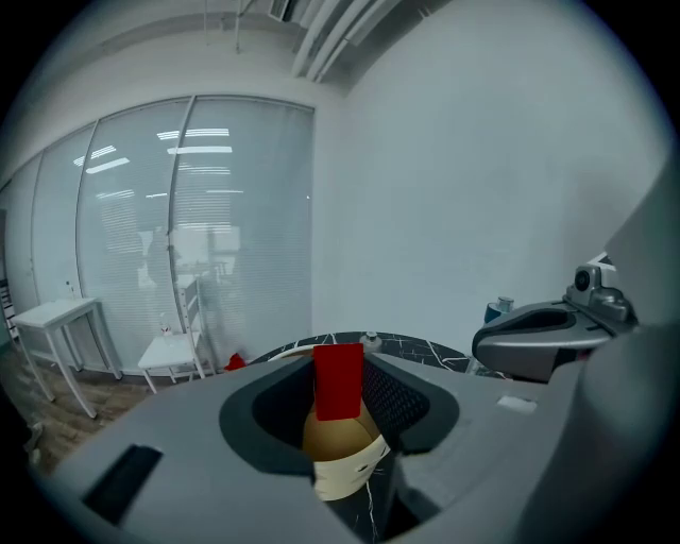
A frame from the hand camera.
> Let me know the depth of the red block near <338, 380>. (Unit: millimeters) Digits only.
101
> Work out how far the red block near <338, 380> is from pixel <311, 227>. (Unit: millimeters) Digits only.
1293
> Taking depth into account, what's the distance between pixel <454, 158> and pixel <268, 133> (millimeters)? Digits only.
1310
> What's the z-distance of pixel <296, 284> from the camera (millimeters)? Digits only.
1293
